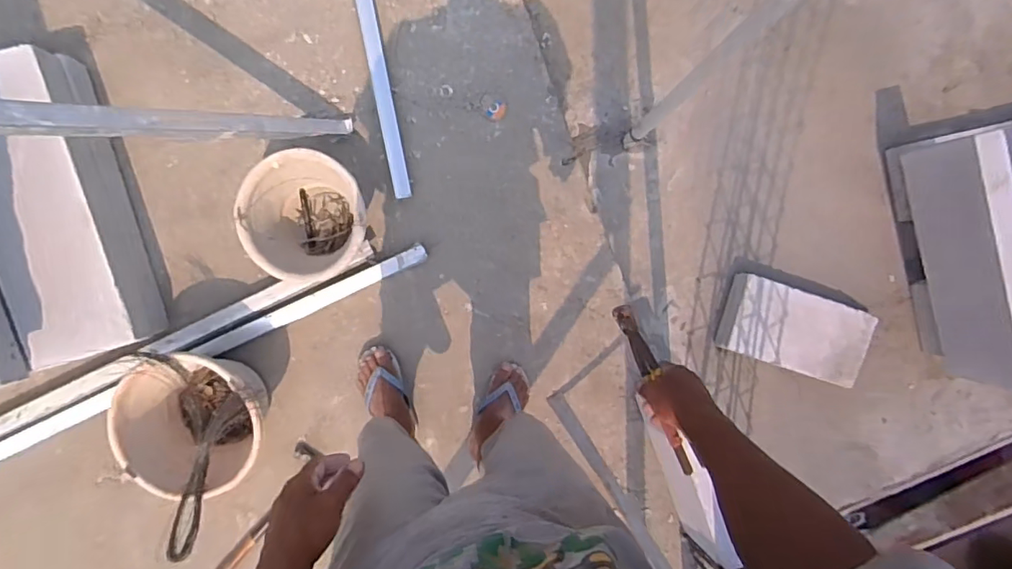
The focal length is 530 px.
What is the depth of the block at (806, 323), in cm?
140.1
